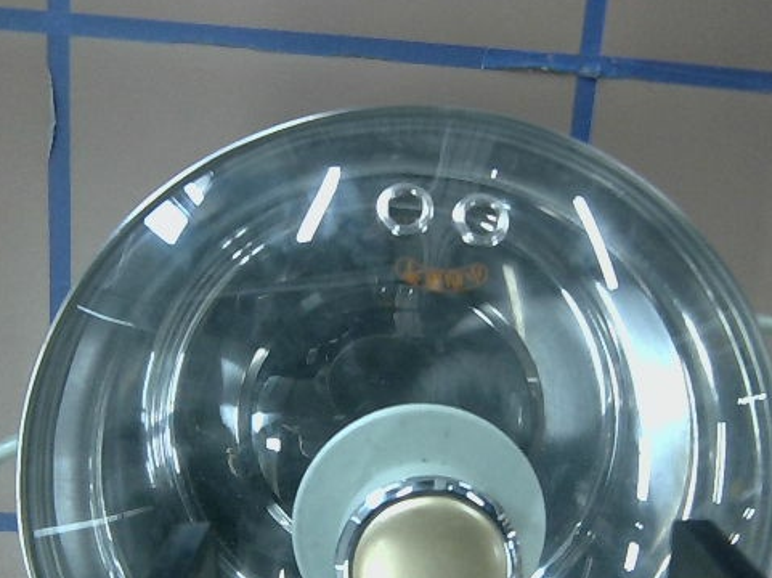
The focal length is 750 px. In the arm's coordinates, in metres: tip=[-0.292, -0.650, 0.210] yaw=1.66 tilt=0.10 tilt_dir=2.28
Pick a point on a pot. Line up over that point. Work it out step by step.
Pot: at (443, 459)
Spot straight below the gripper: (431, 515)
Gap right in the picture ≈ 0.005 m
Gap up in the picture ≈ 0.011 m
Picture right, in the arm's axes = (cos(yaw), sin(yaw)) = (cos(1.66), sin(1.66)) = (-0.089, 0.996)
Picture up, in the arm's axes = (-sin(yaw), cos(yaw)) = (-0.996, -0.089)
Move = gap right * picture right + gap up * picture up = 0.005 * (-0.089, 0.996) + 0.011 * (-0.996, -0.089) = (-0.011, 0.004) m
Goal = tip + move = (-0.292, -0.650) + (-0.011, 0.004) = (-0.303, -0.646) m
Length of the move = sqrt((-0.011)^2 + 0.004^2) = 0.012 m
Lined up before moving (within 0.02 m)? 0.012 < 0.02, so yes
